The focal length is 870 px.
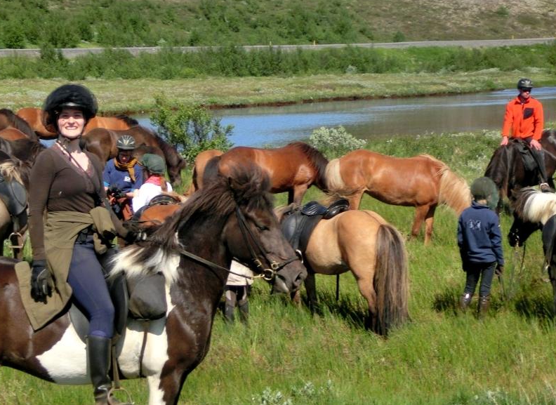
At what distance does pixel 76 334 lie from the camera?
18.5 feet

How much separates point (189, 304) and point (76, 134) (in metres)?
1.35

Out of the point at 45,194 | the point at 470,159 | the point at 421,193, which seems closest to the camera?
the point at 45,194

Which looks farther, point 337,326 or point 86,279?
point 337,326

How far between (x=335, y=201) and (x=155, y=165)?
2.21m

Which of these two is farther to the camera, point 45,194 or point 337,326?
point 337,326

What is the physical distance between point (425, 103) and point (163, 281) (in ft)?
157

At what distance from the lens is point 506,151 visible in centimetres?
1568

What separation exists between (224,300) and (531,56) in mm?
75013

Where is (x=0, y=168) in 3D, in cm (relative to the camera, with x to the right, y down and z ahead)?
(-370, -46, 1139)

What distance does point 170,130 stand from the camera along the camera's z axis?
76.8 feet

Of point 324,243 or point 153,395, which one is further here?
point 324,243

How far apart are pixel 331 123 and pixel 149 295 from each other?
114ft

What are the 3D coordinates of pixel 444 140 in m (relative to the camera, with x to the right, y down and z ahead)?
(5.22, -1.95, 27.93)

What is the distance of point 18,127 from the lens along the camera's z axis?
2239 centimetres

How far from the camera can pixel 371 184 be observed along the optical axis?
1548cm

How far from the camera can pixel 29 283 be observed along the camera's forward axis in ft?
18.2

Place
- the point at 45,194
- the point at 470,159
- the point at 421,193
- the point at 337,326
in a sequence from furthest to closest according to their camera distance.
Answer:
the point at 470,159
the point at 421,193
the point at 337,326
the point at 45,194

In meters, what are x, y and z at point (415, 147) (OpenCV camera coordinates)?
(4.12, -1.64, 26.49)

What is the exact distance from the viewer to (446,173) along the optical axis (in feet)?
48.6

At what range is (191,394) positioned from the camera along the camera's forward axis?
311 inches

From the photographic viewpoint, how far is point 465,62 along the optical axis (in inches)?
2987

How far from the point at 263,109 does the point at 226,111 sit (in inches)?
82.1
